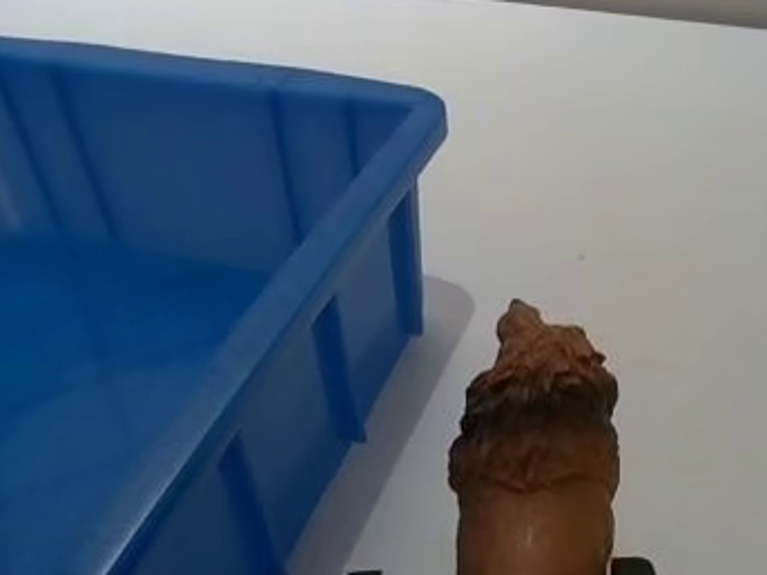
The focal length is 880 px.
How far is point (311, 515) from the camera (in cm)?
22.9
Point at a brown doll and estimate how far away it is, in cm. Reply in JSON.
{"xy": [527, 504], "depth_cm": 16.8}
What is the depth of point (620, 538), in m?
0.228
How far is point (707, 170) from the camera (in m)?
0.352
